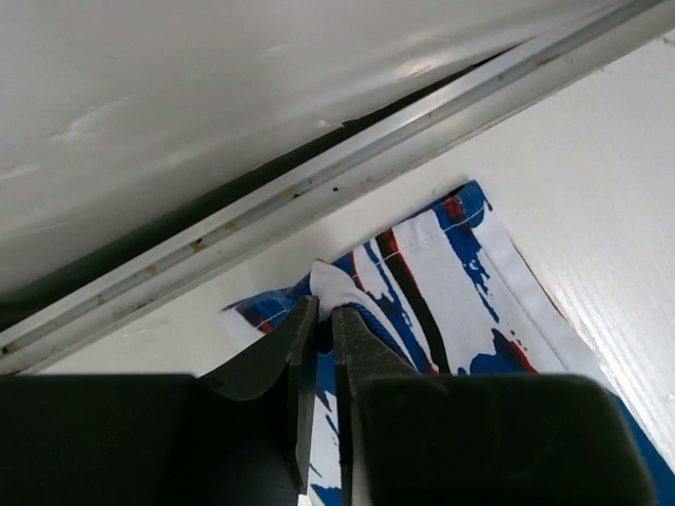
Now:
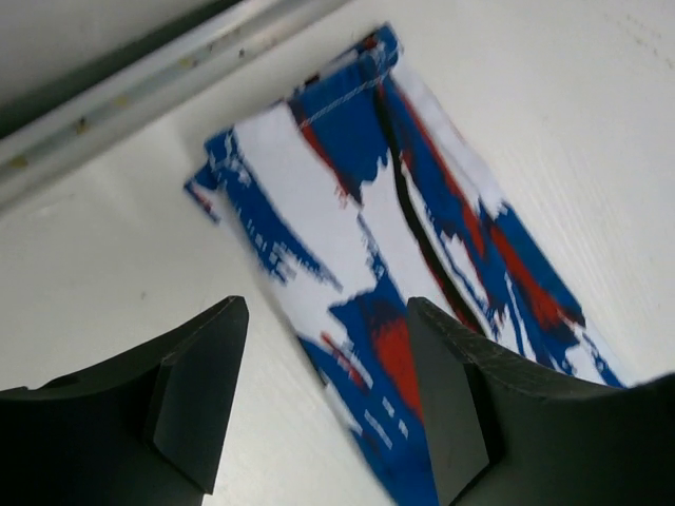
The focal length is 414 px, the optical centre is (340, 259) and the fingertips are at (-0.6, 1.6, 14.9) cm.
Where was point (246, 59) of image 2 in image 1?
[341, 194]
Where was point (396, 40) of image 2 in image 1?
[483, 198]
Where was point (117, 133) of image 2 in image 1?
[223, 254]
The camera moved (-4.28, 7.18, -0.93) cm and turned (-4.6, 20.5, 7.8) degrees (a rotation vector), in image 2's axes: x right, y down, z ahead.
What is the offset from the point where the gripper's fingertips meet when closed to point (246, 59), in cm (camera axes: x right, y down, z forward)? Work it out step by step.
In image 1: (341, 194)
Lens distortion: small
Without the rotation = (341, 194) rotated by (4.6, -20.5, -7.8) degrees = (173, 165)
Parallax in y = 165 − 59 = 106 px
Pixels from centre = 165 − 259 = -94 px
Depth = (focal length × move down − pixels from centre × move ahead) / parallax = (414 × 7.18 − (-94) × (-0.93)) / 106 = (2972.52 − 87.42) / 106 = 2885.1 / 106 = 27.2 cm
Right of the camera = (x − centre x) × depth / focal length = (246 − 340) × 27.2 / 414 = -6.2 cm
Down from the camera = (y − centre y) × depth / focal length = (59 − 259) × 27.2 / 414 = -13.1 cm
From the fingertips = (right, down, depth) − fingertips = (-6.2, -13.1, 27.2) − (-0.6, 1.6, 14.9) = (-5.6, -14.7, 12.3) cm
Between the fingers? no
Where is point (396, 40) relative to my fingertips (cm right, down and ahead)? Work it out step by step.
In image 1: (483, 198)
Lens distortion: small
Without the rotation = (483, 198) rotated by (4.6, -20.5, -7.8) degrees = (320, 159)
Parallax in y = 159 − 40 = 119 px
Pixels from centre = 159 − 259 = -100 px
Depth = (focal length × move down − pixels from centre × move ahead) / parallax = (414 × 7.18 − (-100) × (-0.93)) / 119 = (2972.52 − 93) / 119 = 2879.52 / 119 = 24.2 cm
Right of the camera = (x − centre x) × depth / focal length = (396 − 340) × 24.2 / 414 = 3.3 cm
Down from the camera = (y − centre y) × depth / focal length = (40 − 259) × 24.2 / 414 = -12.8 cm
From the fingertips = (right, down, depth) − fingertips = (3.3, -12.8, 24.2) − (-0.6, 1.6, 14.9) = (3.9, -14.4, 9.3) cm
Between the fingers? no
